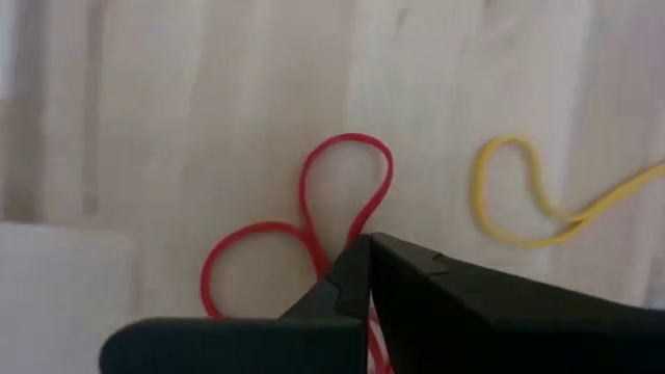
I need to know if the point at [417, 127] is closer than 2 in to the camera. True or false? False.
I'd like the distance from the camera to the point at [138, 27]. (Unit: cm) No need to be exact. Roughly 8 cm from the viewpoint.
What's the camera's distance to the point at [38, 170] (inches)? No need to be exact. Looks like 3 in.
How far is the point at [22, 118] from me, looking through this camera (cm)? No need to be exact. The point at [22, 118] sits about 8 cm away.
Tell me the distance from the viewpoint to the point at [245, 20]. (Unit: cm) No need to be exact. Roughly 9 cm.
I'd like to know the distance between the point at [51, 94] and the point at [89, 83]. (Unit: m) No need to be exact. It comes to 0.01 m.
